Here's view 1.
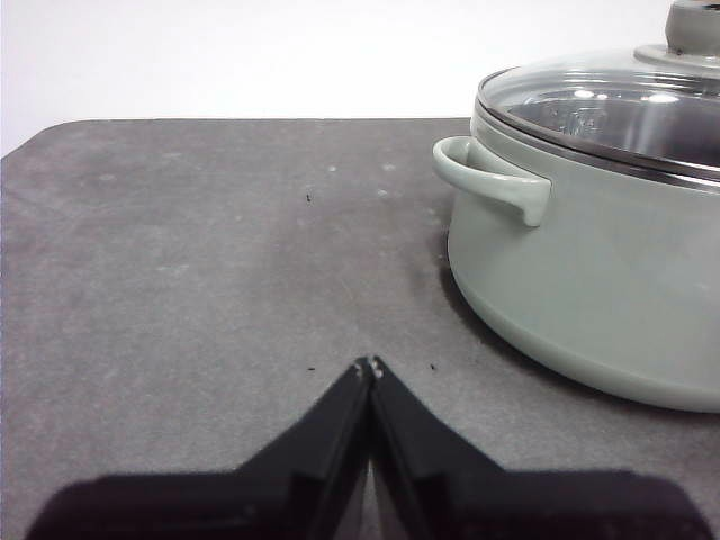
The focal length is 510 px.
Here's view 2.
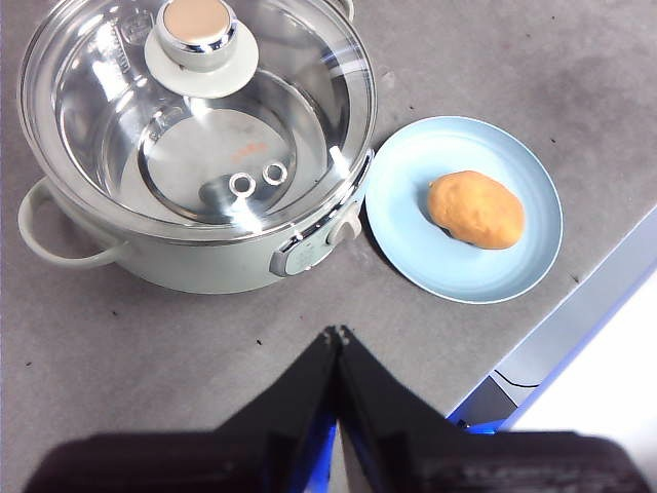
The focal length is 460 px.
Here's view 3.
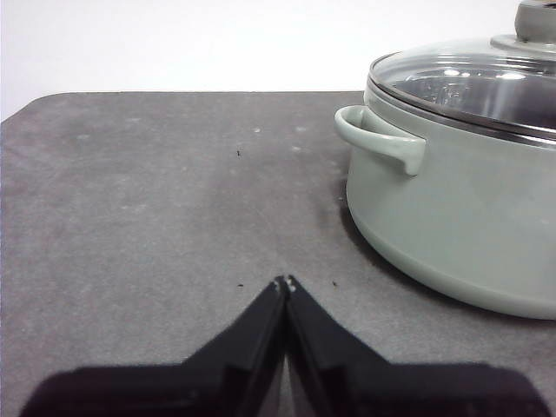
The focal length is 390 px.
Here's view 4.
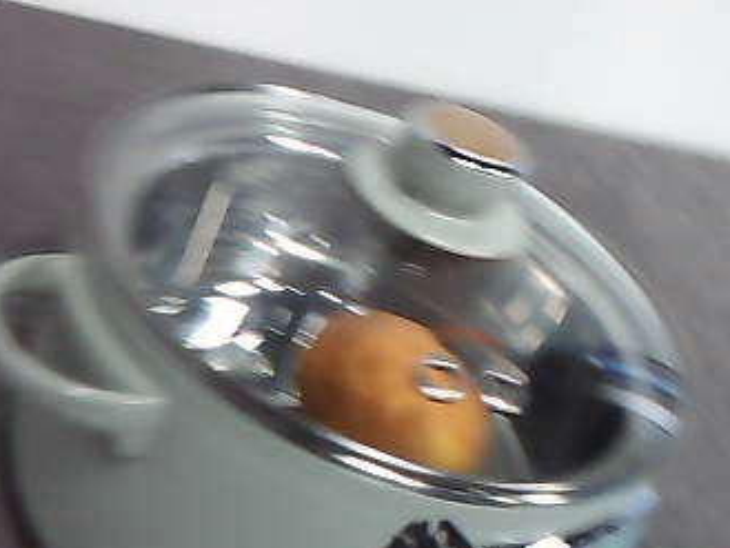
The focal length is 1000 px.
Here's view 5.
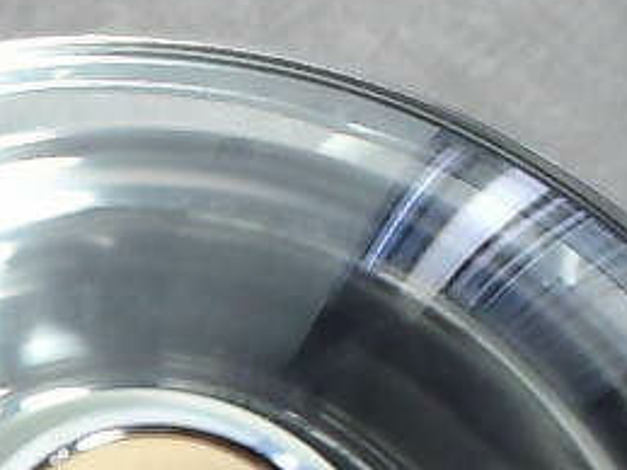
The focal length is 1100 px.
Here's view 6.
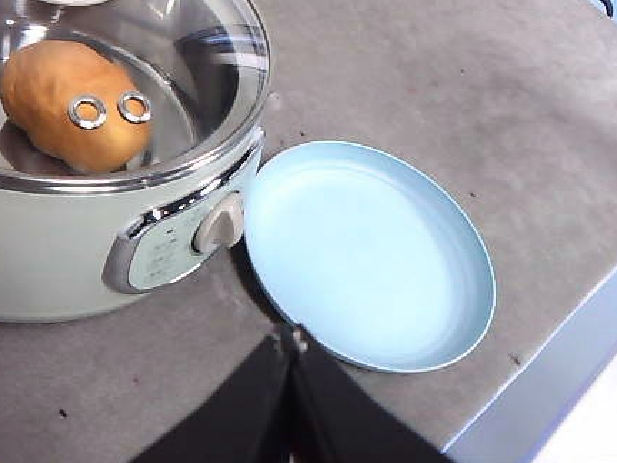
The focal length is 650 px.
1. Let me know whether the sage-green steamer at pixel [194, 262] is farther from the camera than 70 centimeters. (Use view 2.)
no
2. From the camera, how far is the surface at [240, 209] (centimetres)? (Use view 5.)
The range from the camera to the surface at [240, 209] is 18.6 centimeters.
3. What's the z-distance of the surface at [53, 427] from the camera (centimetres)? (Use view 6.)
Along the camera's viewing axis, the surface at [53, 427] is 34.7 centimeters out.
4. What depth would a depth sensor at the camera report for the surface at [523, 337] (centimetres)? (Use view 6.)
Judging by eye, the surface at [523, 337] is 50.3 centimeters from the camera.
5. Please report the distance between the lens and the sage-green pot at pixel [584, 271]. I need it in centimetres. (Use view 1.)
Measured from the camera, the sage-green pot at pixel [584, 271] is 24.5 centimeters away.
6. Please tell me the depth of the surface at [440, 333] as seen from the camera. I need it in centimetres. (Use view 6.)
The range from the camera to the surface at [440, 333] is 46.6 centimeters.
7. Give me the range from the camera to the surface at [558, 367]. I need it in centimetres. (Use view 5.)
The surface at [558, 367] is at a depth of 17.8 centimeters.
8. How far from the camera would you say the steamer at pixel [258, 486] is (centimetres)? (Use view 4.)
The estimated depth of the steamer at pixel [258, 486] from the camera is 29.2 centimeters.
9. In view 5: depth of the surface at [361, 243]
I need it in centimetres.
Along the camera's viewing axis, the surface at [361, 243] is 18.6 centimeters out.
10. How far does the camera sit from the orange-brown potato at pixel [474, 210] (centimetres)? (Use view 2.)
The orange-brown potato at pixel [474, 210] is at a depth of 42.5 centimeters.
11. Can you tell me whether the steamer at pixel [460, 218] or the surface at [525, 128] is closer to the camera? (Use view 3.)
The steamer at pixel [460, 218] and the surface at [525, 128] differ in depth, and the closer of them is the surface at [525, 128].
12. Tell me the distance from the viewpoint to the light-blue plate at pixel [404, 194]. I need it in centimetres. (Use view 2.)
The depth of the light-blue plate at pixel [404, 194] is 47.0 centimeters.
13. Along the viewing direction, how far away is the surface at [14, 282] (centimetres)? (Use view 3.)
The surface at [14, 282] sits 30.1 centimeters from the camera.
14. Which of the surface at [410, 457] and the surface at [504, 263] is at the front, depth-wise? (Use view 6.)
Looking at the surface at [410, 457] and the surface at [504, 263], the camera sits closer to the surface at [410, 457].
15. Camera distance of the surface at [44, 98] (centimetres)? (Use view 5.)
Along the camera's viewing axis, the surface at [44, 98] is 18.2 centimeters out.
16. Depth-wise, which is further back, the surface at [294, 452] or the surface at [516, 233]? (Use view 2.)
Checking the surface at [294, 452] against the surface at [516, 233], the farther from the camera turns out to be the surface at [516, 233].
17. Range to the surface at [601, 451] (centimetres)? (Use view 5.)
From where the picture was taken, the surface at [601, 451] is about 17.5 centimeters away.
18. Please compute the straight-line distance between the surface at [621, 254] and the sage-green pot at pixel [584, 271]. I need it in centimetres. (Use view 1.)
The surface at [621, 254] and the sage-green pot at pixel [584, 271] are 1.9 centimeters apart.
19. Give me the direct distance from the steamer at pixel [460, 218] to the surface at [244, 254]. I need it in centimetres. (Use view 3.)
The actual distance between the steamer at pixel [460, 218] and the surface at [244, 254] is close to 17.4 centimeters.
